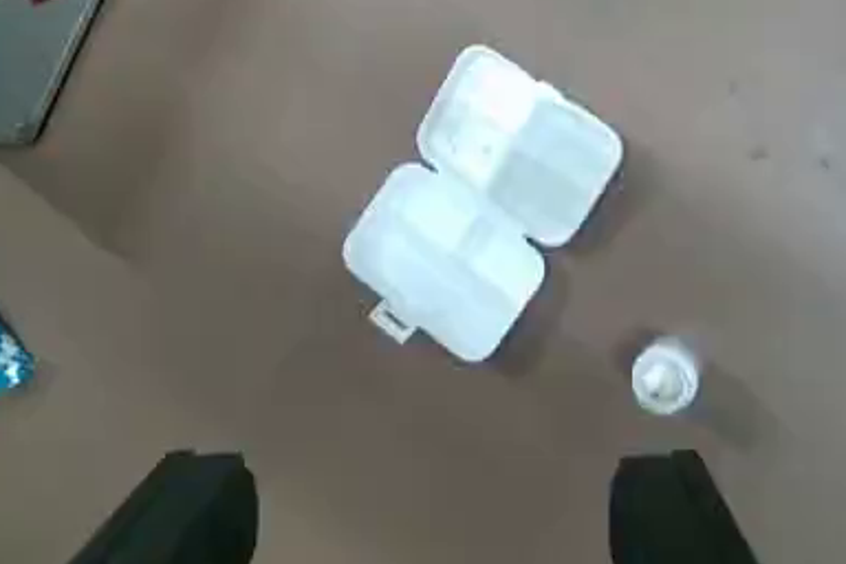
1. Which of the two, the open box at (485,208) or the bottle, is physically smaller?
the bottle
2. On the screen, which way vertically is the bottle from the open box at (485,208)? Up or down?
down
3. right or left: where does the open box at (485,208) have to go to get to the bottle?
right
